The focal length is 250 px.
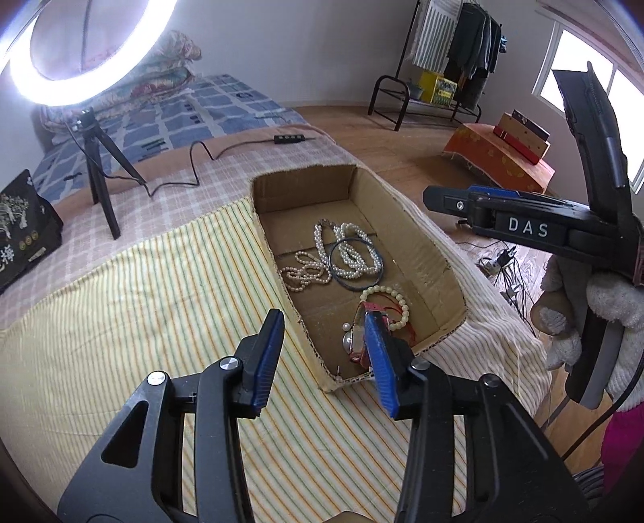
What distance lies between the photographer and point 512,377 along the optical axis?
23.3cm

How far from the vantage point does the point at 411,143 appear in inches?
59.24

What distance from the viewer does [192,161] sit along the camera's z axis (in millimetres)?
413

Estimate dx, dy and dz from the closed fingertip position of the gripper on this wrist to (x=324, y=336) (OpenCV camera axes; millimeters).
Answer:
(1, 49, 113)

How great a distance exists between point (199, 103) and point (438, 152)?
1.51m

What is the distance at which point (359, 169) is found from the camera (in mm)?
350

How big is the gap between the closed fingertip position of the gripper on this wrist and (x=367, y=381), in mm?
137

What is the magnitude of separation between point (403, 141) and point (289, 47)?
3.354 feet

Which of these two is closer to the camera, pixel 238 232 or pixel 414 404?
pixel 414 404

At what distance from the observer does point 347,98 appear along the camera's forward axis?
178.4 cm

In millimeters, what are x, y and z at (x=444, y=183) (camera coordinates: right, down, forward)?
(675, -392, 1218)

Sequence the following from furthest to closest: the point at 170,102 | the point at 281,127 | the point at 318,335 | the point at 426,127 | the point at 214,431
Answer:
the point at 426,127, the point at 170,102, the point at 281,127, the point at 318,335, the point at 214,431

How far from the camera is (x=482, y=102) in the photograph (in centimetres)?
202.1

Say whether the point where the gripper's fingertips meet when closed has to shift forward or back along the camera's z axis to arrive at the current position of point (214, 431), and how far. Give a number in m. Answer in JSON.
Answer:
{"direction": "back", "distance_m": 0.084}

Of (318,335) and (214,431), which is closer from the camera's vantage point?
(214,431)

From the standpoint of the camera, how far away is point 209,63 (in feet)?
3.40

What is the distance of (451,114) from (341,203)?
300.7 centimetres

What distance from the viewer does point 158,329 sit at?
0.704ft

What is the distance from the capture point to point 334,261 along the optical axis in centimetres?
30.5

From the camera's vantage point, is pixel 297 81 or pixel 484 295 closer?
pixel 484 295

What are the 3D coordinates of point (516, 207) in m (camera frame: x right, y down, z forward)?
(0.093, -0.022, 0.091)

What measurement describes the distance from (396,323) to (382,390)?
18.7cm

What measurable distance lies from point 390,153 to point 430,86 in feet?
3.21

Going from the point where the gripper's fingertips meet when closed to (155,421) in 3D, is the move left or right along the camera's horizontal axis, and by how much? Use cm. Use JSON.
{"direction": "left", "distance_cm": 4.6}

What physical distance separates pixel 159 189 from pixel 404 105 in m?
1.69

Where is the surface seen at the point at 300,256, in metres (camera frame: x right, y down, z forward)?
(-0.027, 0.003, 0.302)

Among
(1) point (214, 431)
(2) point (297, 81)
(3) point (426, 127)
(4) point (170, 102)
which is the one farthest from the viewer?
(3) point (426, 127)
